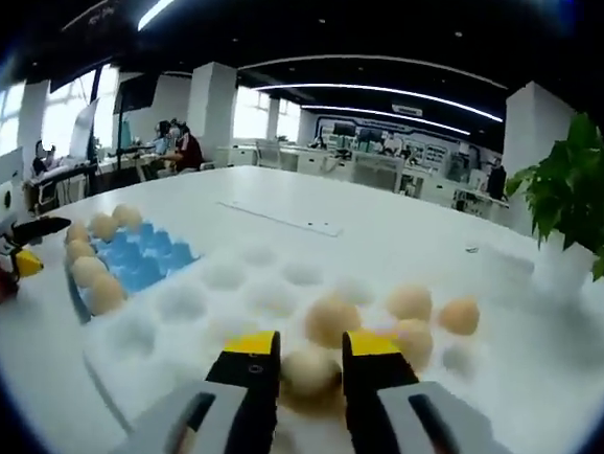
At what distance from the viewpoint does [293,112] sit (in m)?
5.753

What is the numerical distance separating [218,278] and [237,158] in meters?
3.513

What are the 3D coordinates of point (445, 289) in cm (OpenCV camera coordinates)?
(19.8, 8.6, 24.9)

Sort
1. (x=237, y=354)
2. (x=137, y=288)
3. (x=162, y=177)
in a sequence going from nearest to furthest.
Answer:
(x=237, y=354), (x=137, y=288), (x=162, y=177)

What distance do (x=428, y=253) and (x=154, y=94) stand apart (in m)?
2.119

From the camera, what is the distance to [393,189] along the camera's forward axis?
5.776 ft

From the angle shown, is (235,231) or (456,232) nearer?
(235,231)

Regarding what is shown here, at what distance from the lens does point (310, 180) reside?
90.5cm

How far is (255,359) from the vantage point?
0.279 feet

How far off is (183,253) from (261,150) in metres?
3.100

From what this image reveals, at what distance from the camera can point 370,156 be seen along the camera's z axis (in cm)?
175.4

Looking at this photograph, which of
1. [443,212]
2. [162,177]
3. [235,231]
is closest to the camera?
[235,231]

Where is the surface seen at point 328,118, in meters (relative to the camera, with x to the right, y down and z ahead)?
(0.747, -3.153, 5.834)

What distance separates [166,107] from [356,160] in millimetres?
4396

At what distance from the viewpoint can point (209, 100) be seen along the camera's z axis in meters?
3.476

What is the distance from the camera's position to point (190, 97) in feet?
11.693

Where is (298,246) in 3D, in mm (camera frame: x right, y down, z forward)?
(-6, 30, 337)

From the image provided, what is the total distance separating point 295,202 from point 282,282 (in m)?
0.390

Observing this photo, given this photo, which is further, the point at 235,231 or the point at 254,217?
the point at 254,217

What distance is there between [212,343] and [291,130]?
637.5 cm

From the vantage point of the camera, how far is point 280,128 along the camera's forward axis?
5.687 metres

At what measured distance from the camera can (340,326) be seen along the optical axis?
0.132 meters

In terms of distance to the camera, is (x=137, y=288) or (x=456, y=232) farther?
(x=456, y=232)
